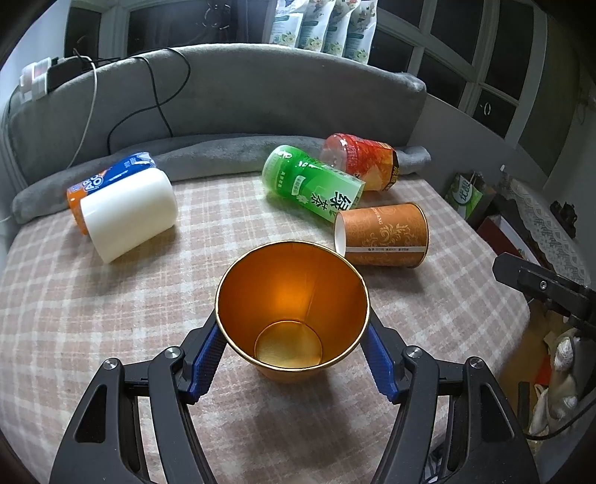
**Find a white cup. Give the pixel, then the depth in inches. Answer in JSON.**
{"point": [126, 220], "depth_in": 6.6}

**Tell me how far into the scene the spot at 246,120 sits, measured from the camera. In inches, please. Answer in JSON.**
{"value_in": 12.4}

**Could you estimate how far the grey cushion at 241,97 is from the camera? In inches, please. Answer in JSON.**
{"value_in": 11.2}

**How far away from the viewer does the blue-orange cup sit? In inches, please. Answer in JSON.**
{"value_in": 7.6}

**I'd like the distance from the camera to the spot at 158,192. In inches, please. Answer in JSON.**
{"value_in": 7.4}

